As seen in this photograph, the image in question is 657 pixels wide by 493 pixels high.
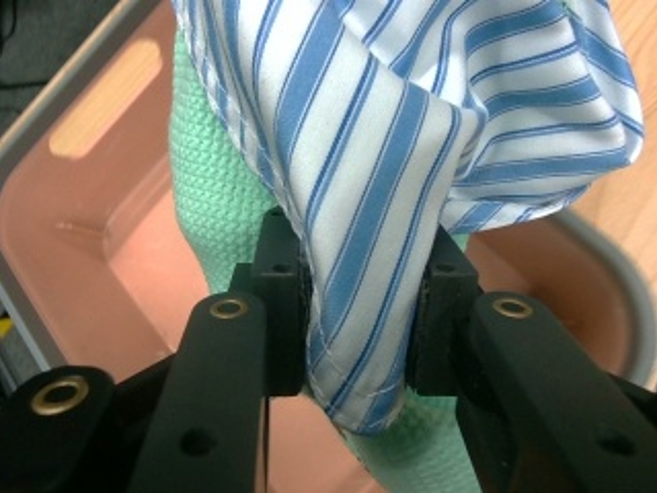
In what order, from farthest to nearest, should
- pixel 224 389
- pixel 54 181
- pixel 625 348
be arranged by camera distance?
pixel 54 181, pixel 625 348, pixel 224 389

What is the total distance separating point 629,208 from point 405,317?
196 millimetres

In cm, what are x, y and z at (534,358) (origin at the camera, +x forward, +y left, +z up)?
(6.5, -3.0, -1.6)

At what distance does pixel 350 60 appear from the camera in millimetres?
74

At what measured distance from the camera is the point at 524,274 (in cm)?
22.0

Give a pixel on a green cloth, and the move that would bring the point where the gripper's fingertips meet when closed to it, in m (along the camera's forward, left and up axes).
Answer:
(218,206), offset (-0.006, 0.033, 0.016)

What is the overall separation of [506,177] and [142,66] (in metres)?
0.22

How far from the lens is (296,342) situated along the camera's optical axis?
3.31 inches

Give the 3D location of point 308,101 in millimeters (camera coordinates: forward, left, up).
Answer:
(75, 3, 24)

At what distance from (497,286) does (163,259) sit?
0.652 ft

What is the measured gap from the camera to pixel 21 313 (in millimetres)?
195

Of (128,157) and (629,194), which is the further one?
(128,157)

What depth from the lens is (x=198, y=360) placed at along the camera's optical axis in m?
0.06

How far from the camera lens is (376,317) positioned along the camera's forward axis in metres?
0.08

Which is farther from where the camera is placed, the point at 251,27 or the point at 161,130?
the point at 161,130

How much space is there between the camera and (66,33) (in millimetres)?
1166

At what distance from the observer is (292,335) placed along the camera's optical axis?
8.4cm

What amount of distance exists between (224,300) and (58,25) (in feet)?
4.76
